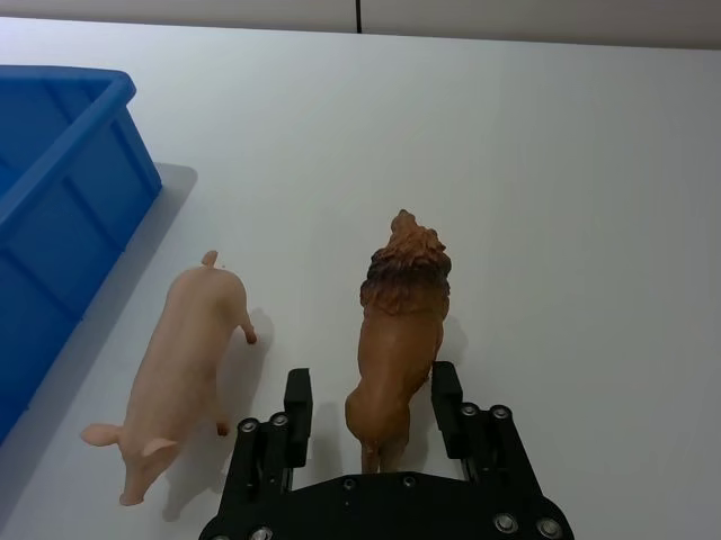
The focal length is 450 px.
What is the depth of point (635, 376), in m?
0.197
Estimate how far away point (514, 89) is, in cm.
34.3
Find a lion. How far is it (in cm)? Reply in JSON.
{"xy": [395, 338], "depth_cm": 15.8}
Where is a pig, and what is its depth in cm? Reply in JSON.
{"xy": [180, 359], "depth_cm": 16.0}
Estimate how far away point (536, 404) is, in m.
0.191
